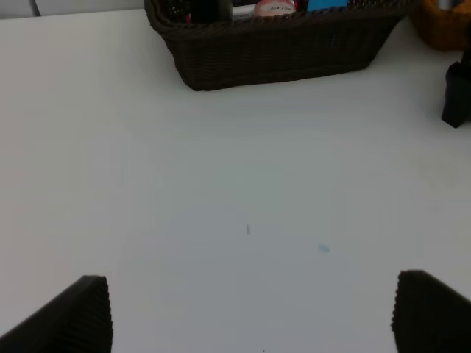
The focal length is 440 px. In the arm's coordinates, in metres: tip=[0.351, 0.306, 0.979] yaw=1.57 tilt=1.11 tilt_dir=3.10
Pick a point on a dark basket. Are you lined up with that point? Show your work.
Dark basket: at (280, 52)
Spot straight below the gripper: below the image
Error right in the image ≈ 0.057 m
Error up in the image ≈ 0.362 m
Image right, in the arm's axes = (cos(yaw), sin(yaw)) = (cos(1.57), sin(1.57)) = (0.001, 1.000)
Image up, in the arm's axes = (-sin(yaw), cos(yaw)) = (-1.000, 0.001)
Move = error right * image right + error up * image up = 0.057 * (0.001, 1.000) + 0.362 * (-1.000, 0.001) = (-0.362, 0.057) m
Target = tip + move = (0.351, 0.306) + (-0.362, 0.057) = (-0.011, 0.363) m
Length of the move = sqrt((-0.362)^2 + 0.057^2) = 0.366 m
Lined up (within 0.02 m)? 0.366 >= 0.02, so no
